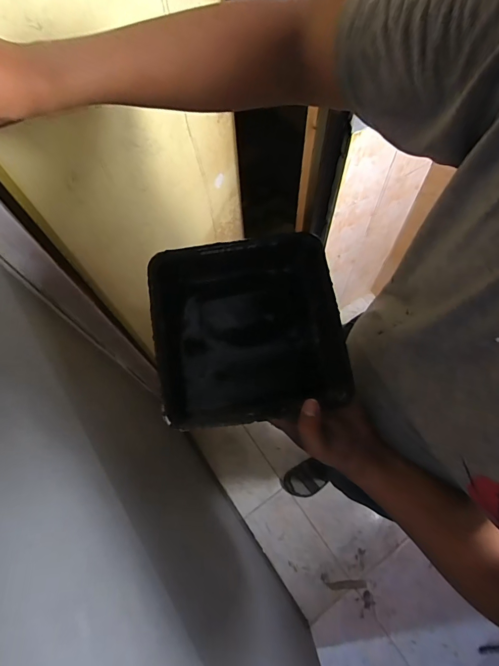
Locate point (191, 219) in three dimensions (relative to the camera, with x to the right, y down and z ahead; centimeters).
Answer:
(-17.0, -33.0, 109.3)

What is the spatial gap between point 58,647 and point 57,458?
16.3cm

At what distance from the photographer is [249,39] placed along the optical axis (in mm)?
360

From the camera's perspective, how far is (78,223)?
2.314ft

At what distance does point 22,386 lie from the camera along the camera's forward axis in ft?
1.237

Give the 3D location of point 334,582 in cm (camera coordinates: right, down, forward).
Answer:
(29.7, 87.6, 131.6)

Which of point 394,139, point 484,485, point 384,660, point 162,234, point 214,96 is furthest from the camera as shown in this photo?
point 384,660

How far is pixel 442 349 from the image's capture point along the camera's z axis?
325 mm

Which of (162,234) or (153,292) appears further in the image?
(162,234)

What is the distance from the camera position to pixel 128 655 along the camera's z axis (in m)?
0.248

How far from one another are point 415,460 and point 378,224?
96.6cm

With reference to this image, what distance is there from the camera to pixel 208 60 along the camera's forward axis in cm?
36.7

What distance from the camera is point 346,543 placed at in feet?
4.517

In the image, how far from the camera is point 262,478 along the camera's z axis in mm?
1498

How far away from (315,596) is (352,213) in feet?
4.198

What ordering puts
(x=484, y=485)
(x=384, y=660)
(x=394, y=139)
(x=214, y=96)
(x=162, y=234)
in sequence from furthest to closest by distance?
(x=384, y=660), (x=162, y=234), (x=214, y=96), (x=394, y=139), (x=484, y=485)

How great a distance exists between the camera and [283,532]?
4.649 feet

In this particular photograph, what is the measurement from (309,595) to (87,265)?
1.302 m

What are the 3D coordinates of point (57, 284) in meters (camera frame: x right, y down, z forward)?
(-0.363, -0.091, 0.711)

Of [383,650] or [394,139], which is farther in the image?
[383,650]

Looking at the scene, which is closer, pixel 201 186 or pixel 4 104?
pixel 4 104

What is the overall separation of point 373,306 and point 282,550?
1229mm

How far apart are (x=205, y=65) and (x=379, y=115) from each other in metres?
0.177
